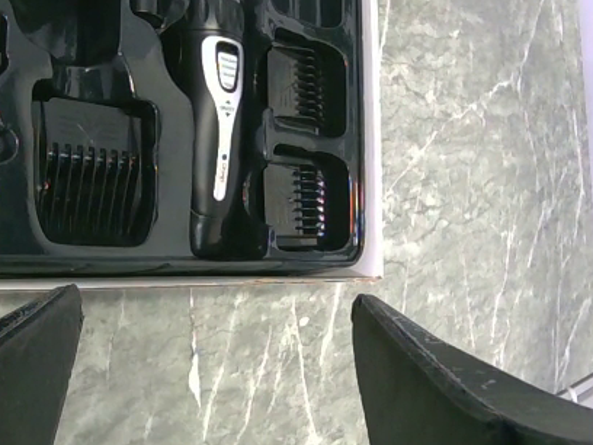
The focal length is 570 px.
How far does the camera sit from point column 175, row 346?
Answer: The depth of point column 175, row 346 is 11.6 in.
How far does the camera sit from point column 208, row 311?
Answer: The depth of point column 208, row 311 is 12.3 in.
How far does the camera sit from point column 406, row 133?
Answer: The depth of point column 406, row 133 is 17.9 in.
